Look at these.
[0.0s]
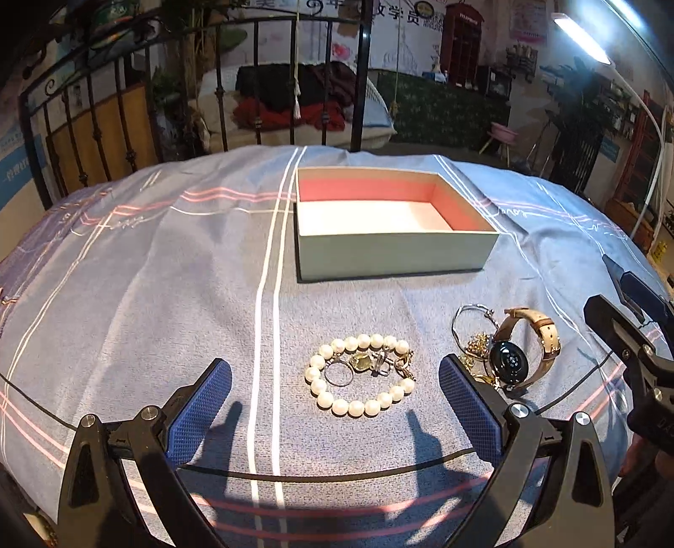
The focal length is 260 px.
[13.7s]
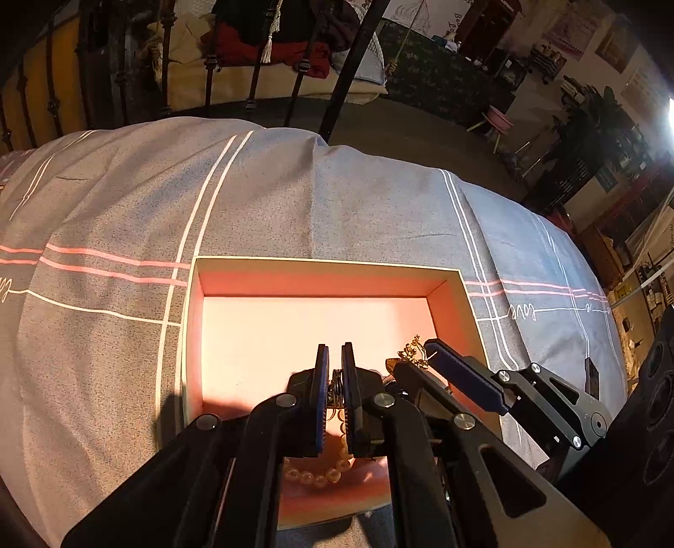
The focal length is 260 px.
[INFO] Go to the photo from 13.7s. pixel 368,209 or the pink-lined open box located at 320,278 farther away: pixel 368,209
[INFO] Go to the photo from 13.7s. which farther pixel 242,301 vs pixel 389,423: pixel 242,301
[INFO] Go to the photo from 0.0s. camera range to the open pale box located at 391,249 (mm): 213
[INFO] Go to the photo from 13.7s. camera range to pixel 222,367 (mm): 151
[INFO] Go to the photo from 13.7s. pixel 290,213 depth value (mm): 223
